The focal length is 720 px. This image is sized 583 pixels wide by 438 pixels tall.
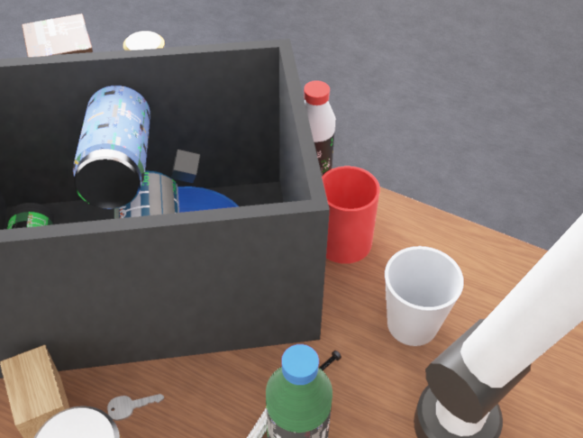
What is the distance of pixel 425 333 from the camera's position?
30.46 inches

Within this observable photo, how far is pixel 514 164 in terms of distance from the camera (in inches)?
79.26

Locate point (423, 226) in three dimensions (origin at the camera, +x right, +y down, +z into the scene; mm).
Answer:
(168, 10, 913)

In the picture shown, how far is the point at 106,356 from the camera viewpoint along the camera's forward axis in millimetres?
768

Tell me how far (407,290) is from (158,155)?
1.141 feet

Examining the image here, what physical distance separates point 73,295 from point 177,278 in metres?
0.098

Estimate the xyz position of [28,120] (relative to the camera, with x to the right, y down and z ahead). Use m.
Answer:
(-0.301, -0.113, 0.825)

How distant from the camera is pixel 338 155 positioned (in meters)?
2.031

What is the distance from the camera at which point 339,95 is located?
220.2cm

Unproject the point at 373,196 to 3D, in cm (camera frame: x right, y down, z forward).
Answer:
(9.7, -2.6, 84.7)

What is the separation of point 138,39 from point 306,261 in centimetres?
43.6

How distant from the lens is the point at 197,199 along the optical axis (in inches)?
35.18

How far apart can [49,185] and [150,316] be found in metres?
0.283

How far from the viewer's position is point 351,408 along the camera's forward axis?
750 millimetres

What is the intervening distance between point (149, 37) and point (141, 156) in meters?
0.289

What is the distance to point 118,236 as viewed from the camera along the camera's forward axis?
625mm

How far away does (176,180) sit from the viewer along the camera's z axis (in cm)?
93.1
